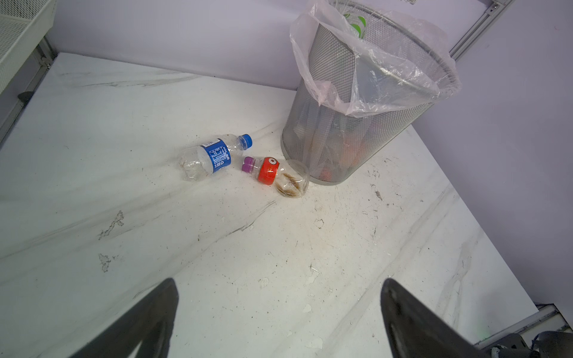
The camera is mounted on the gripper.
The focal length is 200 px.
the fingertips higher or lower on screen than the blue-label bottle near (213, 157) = lower
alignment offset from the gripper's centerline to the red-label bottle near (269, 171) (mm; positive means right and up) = -19, -90
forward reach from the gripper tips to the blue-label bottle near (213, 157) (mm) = 299
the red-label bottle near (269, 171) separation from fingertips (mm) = 324
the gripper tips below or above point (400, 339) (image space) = above
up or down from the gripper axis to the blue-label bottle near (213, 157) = down
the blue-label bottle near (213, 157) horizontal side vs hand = left
